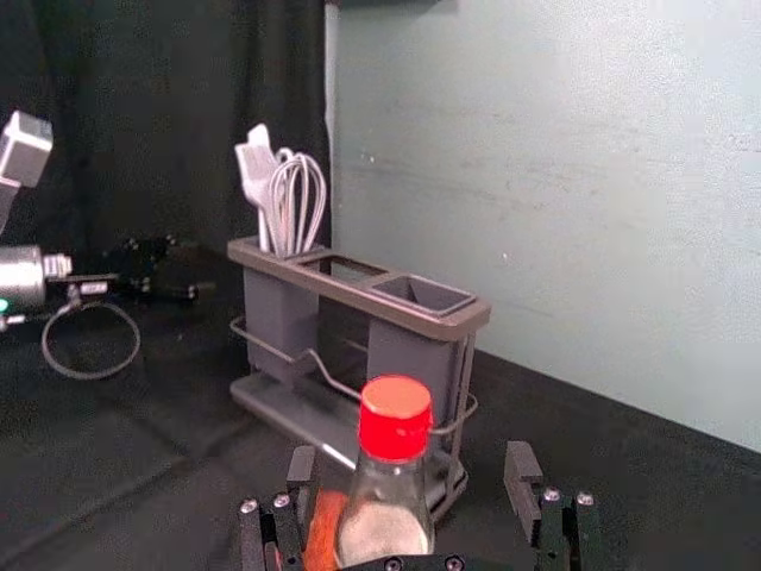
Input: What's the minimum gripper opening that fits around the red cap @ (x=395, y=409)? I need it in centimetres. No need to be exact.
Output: About 3 cm.
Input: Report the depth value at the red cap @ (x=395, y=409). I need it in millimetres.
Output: Around 180 mm.
